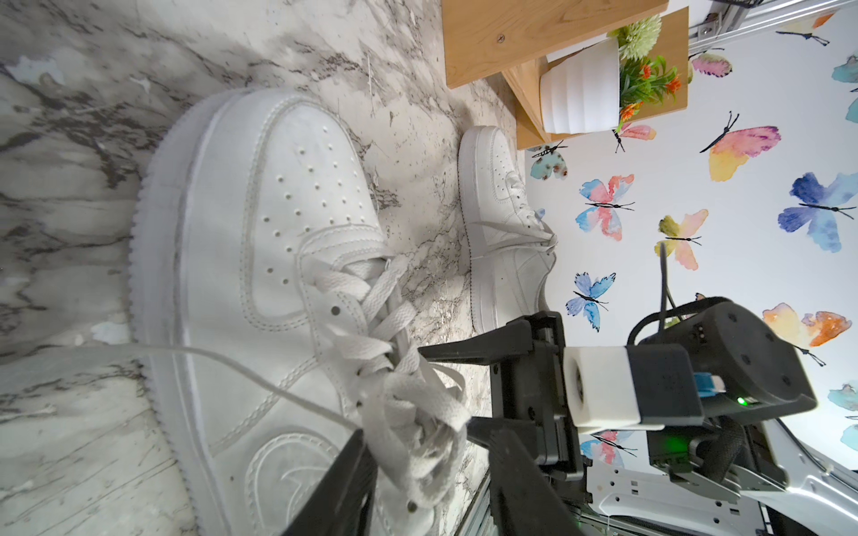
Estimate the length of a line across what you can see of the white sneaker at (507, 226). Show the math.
True span ≈ 10.1 cm
Edge pixels: (466, 230), (543, 223)
Apparent span = √((543 - 466)² + (230 - 223)²) = 77 px
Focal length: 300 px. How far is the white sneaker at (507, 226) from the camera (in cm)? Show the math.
Distance from the camera = focal length × true span / apparent span = 300 × 10.1 / 77 = 39.4 cm
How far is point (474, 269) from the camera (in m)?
0.430
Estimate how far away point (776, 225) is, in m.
0.604
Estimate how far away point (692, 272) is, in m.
0.671
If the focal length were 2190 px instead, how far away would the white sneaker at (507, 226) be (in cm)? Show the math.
Distance from the camera = focal length × true span / apparent span = 2190 × 10.1 / 77 = 287.3 cm
